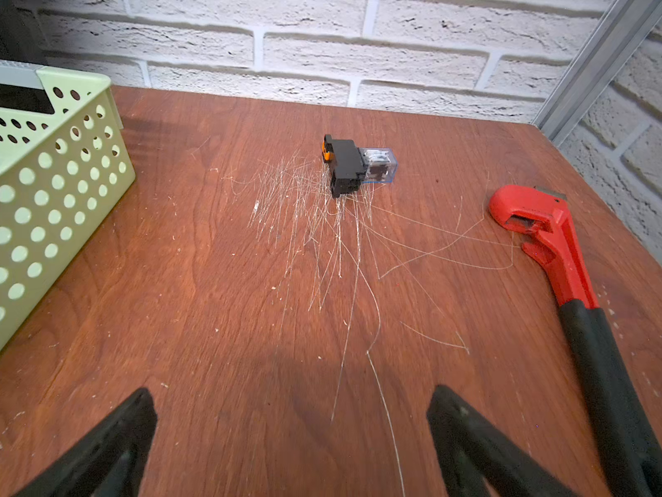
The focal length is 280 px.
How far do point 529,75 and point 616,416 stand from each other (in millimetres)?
408

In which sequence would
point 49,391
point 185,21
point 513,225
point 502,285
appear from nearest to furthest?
point 49,391
point 502,285
point 513,225
point 185,21

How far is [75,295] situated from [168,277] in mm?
59

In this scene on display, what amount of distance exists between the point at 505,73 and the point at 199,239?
1.478 ft

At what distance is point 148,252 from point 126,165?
0.09 m

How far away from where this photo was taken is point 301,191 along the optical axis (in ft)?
0.85

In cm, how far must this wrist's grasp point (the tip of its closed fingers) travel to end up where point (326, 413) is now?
6.8

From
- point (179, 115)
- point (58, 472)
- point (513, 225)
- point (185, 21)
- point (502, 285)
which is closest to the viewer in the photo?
point (58, 472)

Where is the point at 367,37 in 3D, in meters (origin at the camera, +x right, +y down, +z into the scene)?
(0.045, -0.261, 0.375)

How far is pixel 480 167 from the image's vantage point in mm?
324

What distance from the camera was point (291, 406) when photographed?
152 mm

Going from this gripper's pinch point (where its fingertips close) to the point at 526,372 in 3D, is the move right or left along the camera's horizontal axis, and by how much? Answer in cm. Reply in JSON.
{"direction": "right", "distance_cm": 12.9}

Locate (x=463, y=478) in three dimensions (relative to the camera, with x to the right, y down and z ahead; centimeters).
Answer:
(3.8, 6.2, 8.7)

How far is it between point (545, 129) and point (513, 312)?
13.90 inches

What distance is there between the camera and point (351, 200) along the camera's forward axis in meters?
0.26

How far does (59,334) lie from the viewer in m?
0.15

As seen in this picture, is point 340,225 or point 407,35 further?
point 407,35

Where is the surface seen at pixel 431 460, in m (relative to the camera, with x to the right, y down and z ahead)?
(0.049, 0.100, 0.149)

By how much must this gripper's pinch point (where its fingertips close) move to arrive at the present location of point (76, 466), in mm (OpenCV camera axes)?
(-46, -3, -38)

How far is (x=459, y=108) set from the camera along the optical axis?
17.30 inches

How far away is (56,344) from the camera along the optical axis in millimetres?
147

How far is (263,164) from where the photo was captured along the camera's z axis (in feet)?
0.91

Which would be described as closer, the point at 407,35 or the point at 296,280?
the point at 296,280

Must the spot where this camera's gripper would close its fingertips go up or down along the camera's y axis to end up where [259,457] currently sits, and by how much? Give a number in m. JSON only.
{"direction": "down", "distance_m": 0.047}

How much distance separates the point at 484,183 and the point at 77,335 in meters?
0.36

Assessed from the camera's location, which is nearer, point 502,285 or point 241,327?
point 241,327

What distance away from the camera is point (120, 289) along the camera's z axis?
17.4 cm
